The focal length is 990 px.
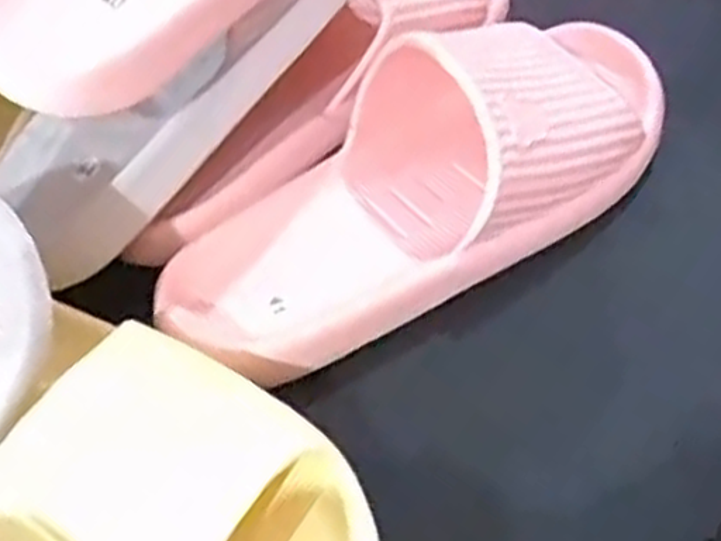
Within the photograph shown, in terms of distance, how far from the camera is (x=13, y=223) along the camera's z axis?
337 millimetres

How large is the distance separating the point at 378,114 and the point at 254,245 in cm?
8.8

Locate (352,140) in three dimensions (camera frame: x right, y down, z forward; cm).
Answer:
(-0.4, -6.0, 45.8)

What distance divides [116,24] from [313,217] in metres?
0.116

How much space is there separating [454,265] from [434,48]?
92 mm

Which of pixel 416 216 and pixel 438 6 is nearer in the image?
pixel 416 216

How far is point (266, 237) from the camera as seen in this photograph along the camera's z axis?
0.436 meters

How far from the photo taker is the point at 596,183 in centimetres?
42.7

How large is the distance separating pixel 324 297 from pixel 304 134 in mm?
93

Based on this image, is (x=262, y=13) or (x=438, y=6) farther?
(x=438, y=6)

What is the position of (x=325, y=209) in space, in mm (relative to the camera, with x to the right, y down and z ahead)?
(-15, -27, 445)

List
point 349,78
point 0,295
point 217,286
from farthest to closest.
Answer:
point 349,78 > point 217,286 > point 0,295

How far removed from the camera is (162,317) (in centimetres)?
40.1

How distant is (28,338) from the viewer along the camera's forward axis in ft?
1.085

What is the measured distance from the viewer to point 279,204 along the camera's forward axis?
44.9cm

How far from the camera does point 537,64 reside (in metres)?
0.444

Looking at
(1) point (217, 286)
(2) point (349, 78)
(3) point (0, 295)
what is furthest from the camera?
(2) point (349, 78)

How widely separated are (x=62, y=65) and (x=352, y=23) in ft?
0.462

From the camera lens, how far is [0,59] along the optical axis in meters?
0.378

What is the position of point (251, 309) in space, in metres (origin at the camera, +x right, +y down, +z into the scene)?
(-0.045, 0.016, 0.411)

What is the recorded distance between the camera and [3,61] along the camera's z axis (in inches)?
14.90
